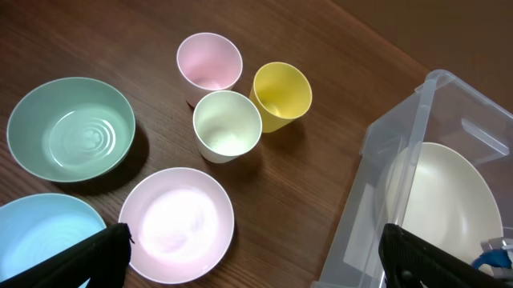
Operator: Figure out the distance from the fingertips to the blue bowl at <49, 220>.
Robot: 29.4 cm.
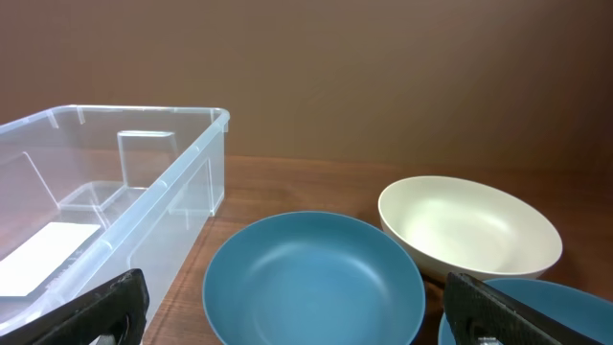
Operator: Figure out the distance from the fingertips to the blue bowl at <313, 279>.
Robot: 25.1 cm.
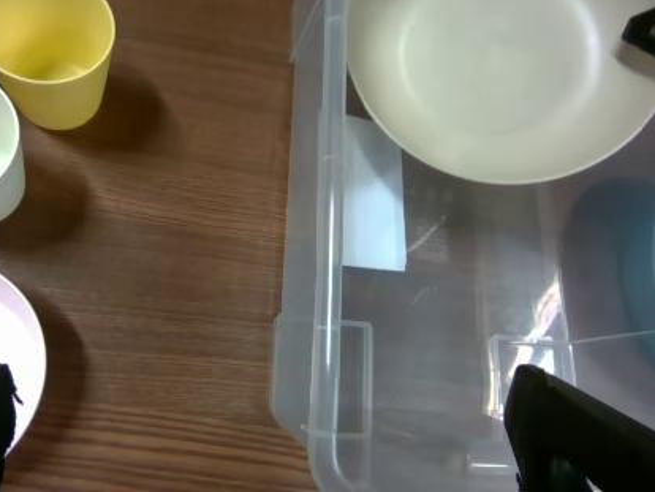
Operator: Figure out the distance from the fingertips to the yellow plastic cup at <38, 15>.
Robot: 30.6 cm.
